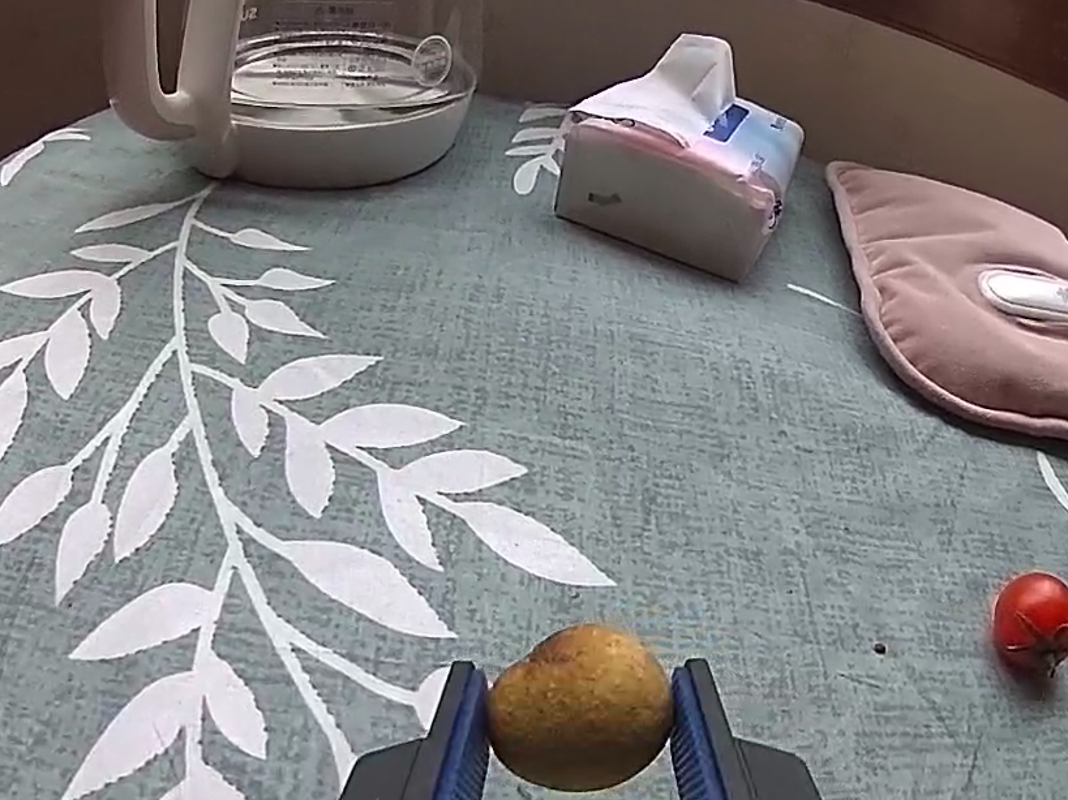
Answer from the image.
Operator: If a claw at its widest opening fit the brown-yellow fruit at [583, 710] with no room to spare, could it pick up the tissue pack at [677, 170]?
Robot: no
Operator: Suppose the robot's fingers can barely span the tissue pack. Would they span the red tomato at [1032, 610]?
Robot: yes
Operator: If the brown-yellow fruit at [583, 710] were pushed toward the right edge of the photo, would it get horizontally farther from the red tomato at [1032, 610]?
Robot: no
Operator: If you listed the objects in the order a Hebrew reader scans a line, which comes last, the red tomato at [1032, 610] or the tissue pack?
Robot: the tissue pack
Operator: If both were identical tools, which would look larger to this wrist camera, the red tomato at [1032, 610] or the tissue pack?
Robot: the red tomato
